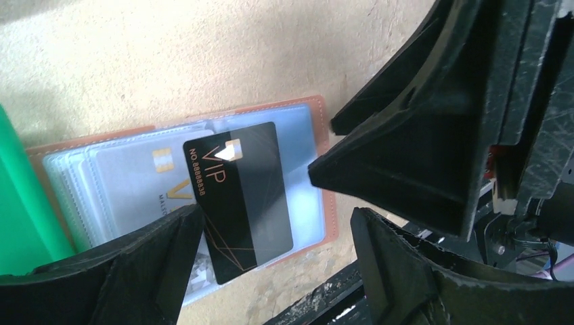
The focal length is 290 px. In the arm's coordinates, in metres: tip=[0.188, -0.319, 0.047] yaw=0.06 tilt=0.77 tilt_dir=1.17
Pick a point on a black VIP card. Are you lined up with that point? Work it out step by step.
Black VIP card: at (233, 162)
Going straight down, the gripper lands at: (259, 199)
Error right in the picture ≈ -0.015 m
Error up in the picture ≈ 0.023 m
Picture right, in the arm's axes = (cos(yaw), sin(yaw)) = (cos(0.06), sin(0.06)) = (0.998, 0.060)
Picture up, in the arm's axes = (-sin(yaw), cos(yaw)) = (-0.060, 0.998)
Move = error right × picture right + error up × picture up = -0.015 × (0.998, 0.060) + 0.023 × (-0.060, 0.998) = (-0.016, 0.022) m
Goal = tip + move = (0.188, -0.319) + (-0.016, 0.022) = (0.172, -0.297) m
Length of the move = √((-0.016)² + 0.022²) = 0.027 m
Lined up (within 0.02 m)? 0.027 ≥ 0.02, so no
